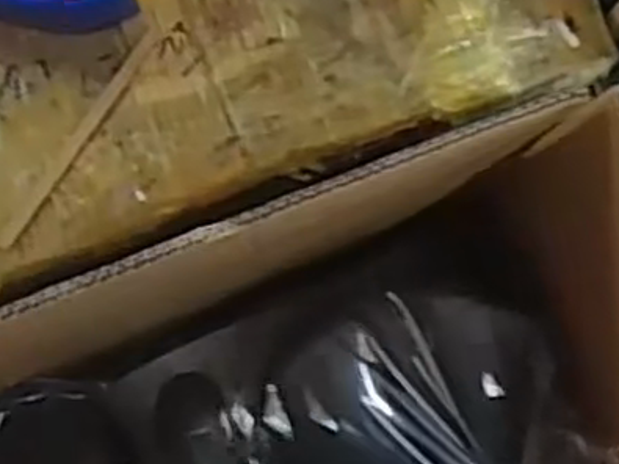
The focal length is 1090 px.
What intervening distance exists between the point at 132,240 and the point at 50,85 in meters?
0.098

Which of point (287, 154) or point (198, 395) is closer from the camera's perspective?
point (287, 154)

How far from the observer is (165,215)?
58.9 cm

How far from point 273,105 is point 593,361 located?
247mm

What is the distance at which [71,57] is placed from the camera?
0.600 metres

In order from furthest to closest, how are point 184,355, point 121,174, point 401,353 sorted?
point 184,355
point 401,353
point 121,174

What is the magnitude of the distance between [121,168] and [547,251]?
0.263 metres

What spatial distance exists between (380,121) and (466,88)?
0.053m

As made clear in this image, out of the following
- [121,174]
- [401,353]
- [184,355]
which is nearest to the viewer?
[121,174]

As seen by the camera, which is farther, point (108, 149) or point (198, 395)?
point (198, 395)

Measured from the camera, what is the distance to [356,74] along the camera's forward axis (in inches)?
23.83

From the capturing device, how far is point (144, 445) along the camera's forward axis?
0.686m

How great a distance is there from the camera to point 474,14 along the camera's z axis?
0.603 m

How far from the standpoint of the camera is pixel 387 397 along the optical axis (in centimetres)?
67.5

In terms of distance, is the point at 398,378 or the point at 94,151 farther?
the point at 398,378

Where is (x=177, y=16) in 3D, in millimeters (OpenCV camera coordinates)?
(-74, -121, 607)

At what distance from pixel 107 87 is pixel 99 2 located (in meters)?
0.055

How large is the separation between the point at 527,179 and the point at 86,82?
26.1 cm

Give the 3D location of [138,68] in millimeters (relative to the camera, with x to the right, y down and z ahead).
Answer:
(-95, -91, 601)

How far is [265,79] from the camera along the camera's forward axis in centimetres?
59.9

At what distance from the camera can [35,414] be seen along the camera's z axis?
713 millimetres

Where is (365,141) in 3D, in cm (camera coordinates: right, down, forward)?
(3.1, -5.0, 59.8)

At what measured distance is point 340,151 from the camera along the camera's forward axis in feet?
1.967
